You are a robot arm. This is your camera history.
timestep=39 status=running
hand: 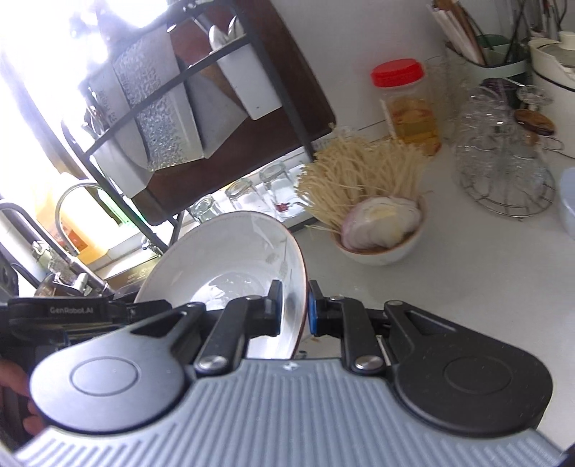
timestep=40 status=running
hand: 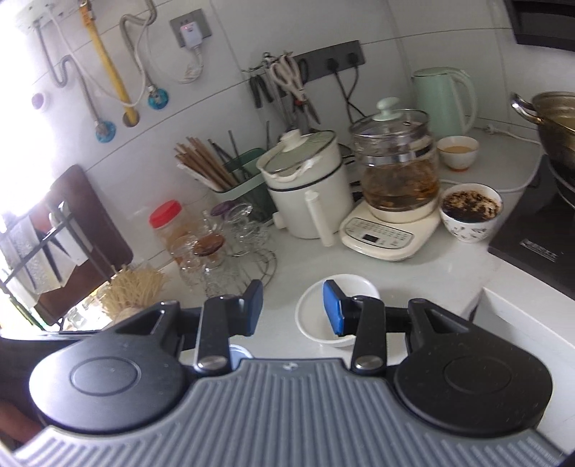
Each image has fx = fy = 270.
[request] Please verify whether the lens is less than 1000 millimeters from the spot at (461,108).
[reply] Yes.
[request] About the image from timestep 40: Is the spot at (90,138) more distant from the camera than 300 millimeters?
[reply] Yes.
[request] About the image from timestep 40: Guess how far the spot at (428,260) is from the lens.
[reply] 407 millimeters.
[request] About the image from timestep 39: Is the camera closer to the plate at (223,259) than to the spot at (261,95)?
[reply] Yes.
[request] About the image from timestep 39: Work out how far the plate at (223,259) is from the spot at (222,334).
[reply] 138 millimeters.
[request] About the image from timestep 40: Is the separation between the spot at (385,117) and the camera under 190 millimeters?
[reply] No.
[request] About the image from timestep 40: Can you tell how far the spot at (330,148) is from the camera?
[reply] 483 millimeters.
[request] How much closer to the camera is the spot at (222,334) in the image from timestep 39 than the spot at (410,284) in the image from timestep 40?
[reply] 316 millimeters.
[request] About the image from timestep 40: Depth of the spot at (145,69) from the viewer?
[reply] 489 millimeters.
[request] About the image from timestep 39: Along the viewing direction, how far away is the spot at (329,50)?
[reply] 385 millimeters.
